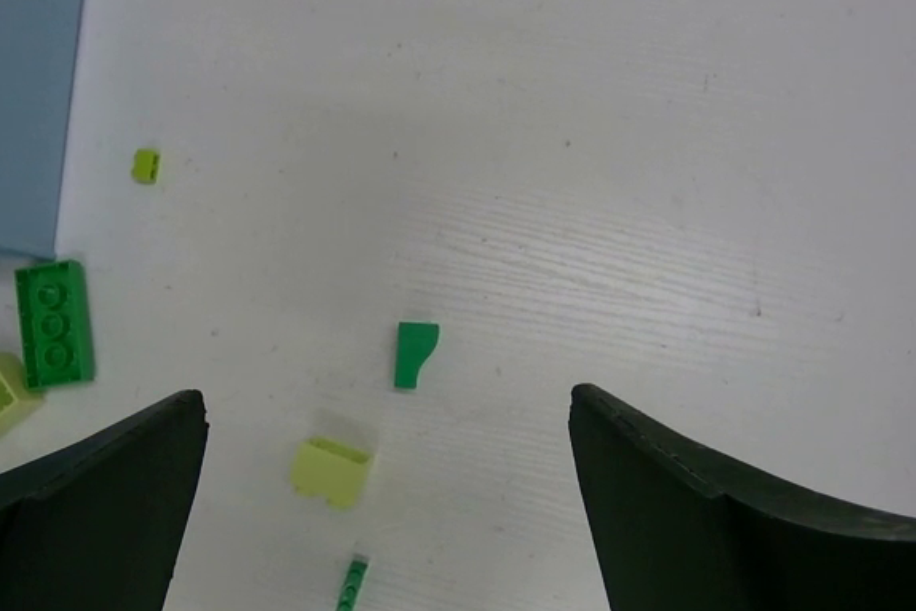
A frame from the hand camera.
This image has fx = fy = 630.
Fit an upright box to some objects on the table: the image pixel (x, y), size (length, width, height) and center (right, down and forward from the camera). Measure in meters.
green toy block: [337, 473], [0.033, 0.025, 0.030], [-0.058, 0.078, 0.293] m

